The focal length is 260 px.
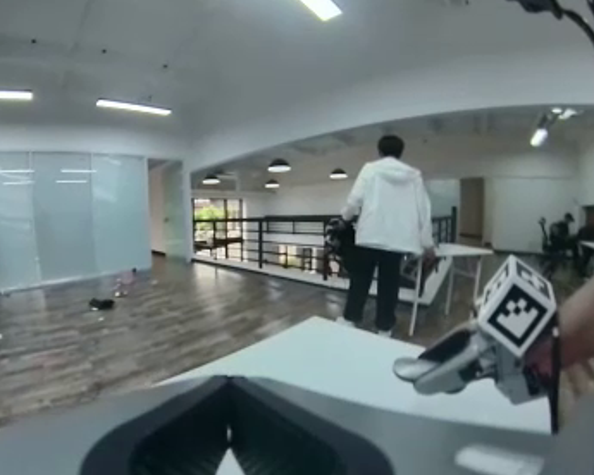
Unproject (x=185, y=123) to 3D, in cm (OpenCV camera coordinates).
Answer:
(-210.1, -233.2, 465.2)

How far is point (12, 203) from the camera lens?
227.8cm

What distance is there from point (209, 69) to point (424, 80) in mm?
3039

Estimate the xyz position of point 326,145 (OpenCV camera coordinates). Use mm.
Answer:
(544, -1597, 4591)

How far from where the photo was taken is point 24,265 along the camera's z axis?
7.969 ft

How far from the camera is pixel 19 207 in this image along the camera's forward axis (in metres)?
2.364

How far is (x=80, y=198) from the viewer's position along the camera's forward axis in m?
3.127

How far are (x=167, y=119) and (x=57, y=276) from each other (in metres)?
3.460

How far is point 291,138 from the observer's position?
3550mm

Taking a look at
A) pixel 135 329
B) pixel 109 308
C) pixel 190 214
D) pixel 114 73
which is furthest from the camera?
pixel 190 214

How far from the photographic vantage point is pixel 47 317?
1771mm

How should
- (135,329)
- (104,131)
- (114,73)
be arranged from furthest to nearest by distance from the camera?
(104,131) → (114,73) → (135,329)

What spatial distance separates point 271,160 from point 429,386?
5.058 metres

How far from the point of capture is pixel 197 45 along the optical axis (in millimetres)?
3005

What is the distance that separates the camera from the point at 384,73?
2801 mm

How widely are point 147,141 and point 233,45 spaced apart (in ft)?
7.334

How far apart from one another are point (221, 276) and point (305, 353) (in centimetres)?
353.6

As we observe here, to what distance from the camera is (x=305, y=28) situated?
119.36 inches

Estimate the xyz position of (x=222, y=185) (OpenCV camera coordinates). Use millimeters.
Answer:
(-1444, -1077, 5057)

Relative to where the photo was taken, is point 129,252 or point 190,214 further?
point 190,214

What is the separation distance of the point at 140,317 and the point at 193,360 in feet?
3.248

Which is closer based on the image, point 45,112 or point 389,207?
point 389,207

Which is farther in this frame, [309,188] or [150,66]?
[309,188]
